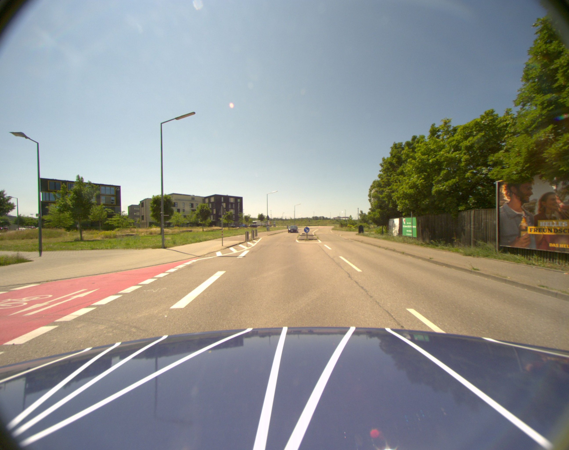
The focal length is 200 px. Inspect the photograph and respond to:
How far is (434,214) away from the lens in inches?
544

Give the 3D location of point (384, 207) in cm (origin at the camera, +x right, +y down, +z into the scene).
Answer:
(1030, -209, 2073)

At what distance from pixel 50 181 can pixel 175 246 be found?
79.1 meters

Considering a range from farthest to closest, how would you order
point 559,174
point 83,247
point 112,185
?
point 112,185 > point 83,247 > point 559,174

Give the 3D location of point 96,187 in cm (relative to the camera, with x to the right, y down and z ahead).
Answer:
(-2117, -442, 2242)

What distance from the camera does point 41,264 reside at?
9.33 m

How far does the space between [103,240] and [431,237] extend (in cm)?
3048

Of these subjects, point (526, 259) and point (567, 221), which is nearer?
point (567, 221)

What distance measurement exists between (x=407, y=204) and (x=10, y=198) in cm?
6602

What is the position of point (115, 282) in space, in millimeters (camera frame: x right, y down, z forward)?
(-5248, 1718, 6177)

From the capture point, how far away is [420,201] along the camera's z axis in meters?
12.7

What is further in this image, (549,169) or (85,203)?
(85,203)

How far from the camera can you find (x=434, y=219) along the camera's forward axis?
492 inches

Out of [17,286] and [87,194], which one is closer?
[17,286]

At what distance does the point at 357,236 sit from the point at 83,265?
21916 mm

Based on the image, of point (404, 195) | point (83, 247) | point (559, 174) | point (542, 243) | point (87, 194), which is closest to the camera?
point (559, 174)

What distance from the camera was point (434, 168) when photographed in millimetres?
12401

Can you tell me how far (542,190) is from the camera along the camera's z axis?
6567 millimetres

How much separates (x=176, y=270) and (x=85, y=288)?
2.46 metres

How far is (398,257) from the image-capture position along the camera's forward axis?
977 cm

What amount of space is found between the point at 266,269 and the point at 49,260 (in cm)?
1175

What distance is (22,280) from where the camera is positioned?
6709 millimetres

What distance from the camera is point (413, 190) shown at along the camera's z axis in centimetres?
1248
